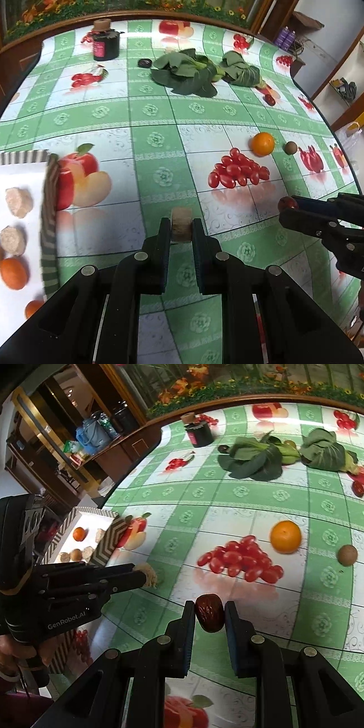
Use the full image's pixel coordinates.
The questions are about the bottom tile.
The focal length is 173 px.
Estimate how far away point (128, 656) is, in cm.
6.9
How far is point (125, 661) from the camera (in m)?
0.066
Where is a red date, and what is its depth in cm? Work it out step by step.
Position in the image: (210, 612)
Endpoints: (205, 593), (214, 632)
Apparent size = sqrt((214 - 205)^2 + (632 - 593)^2) = 40 px
True size ≈ 2.8 cm
Distance = focal length * true size / apparent size = 173 * 2.8 / 40 = 12.1 cm
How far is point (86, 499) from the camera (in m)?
2.588
